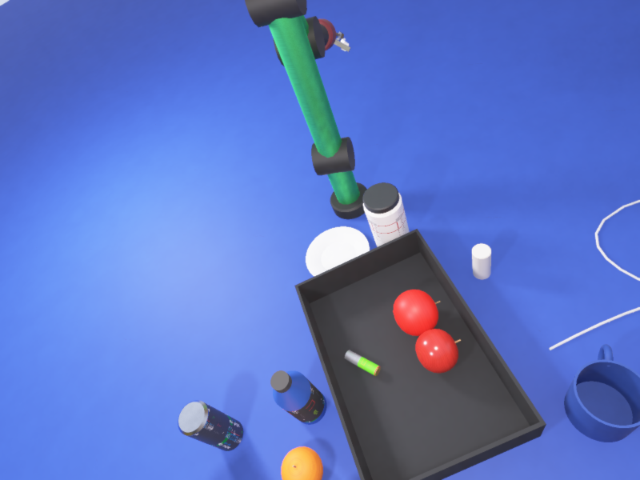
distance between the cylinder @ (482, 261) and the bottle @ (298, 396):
0.39 meters
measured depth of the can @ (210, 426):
0.65 meters
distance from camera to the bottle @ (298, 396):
0.64 meters
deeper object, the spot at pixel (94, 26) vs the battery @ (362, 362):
The spot at pixel (94, 26)
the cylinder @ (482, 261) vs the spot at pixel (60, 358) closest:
The cylinder @ (482, 261)
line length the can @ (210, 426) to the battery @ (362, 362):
0.27 meters
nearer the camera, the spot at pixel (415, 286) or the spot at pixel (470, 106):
The spot at pixel (415, 286)
